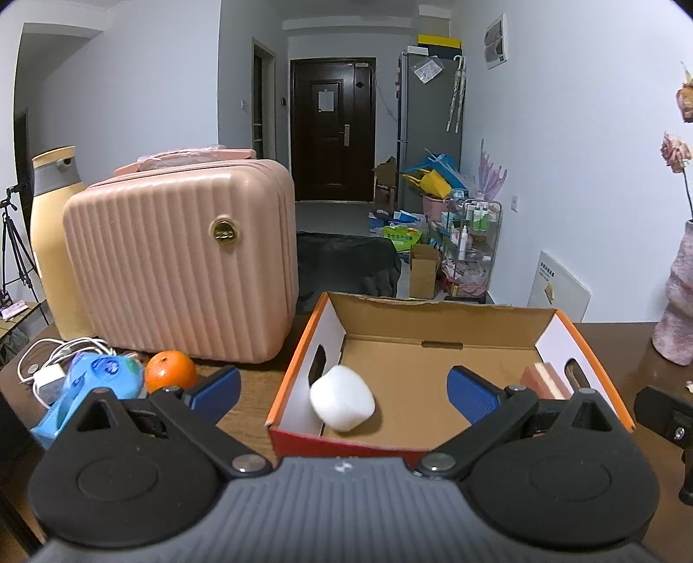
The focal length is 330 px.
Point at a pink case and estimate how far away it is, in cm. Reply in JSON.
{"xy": [162, 278], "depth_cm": 32.5}
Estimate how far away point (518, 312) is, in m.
0.394
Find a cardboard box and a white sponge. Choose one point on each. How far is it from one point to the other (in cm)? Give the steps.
Cardboard box: pixel (403, 347), depth ≈ 43.3 cm
White sponge: pixel (342, 399), depth ≈ 28.5 cm
Offset in the image plane ≈ 8.4 cm
Depth offset = 43.3 - 28.5 = 14.8 cm
Total distance = √(offset in the image plane² + depth offset²) = √(8.4² + 14.8²) = 17.0 cm
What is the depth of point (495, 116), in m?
1.736
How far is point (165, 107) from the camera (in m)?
2.069
